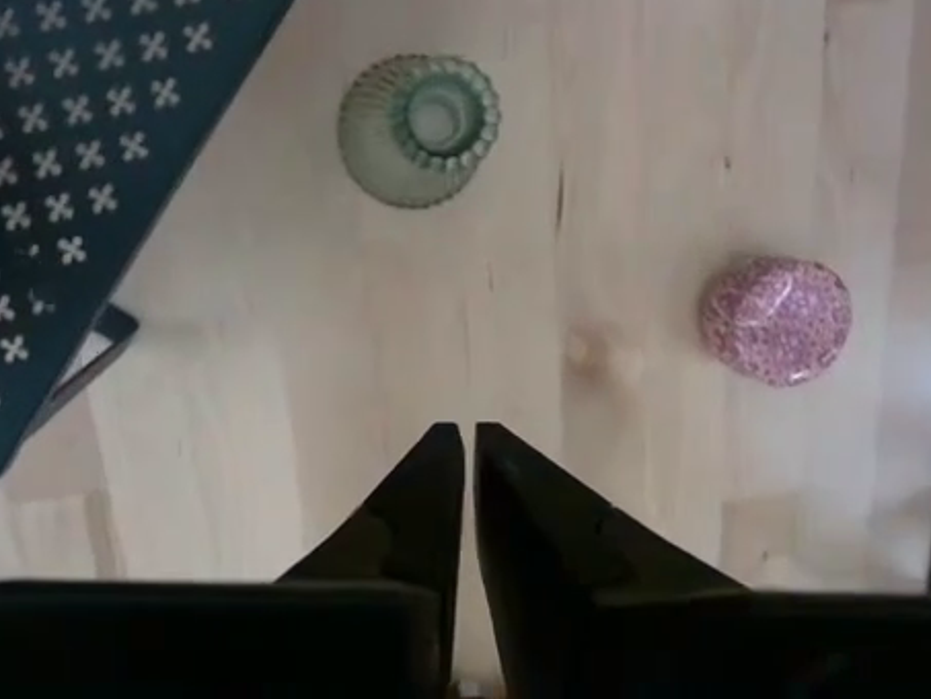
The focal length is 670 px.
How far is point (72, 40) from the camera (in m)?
0.166
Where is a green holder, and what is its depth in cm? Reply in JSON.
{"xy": [420, 128], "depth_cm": 23.0}
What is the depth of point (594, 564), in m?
0.062
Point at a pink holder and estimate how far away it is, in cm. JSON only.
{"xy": [775, 319], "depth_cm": 32.6}
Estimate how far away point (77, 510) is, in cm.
33.1
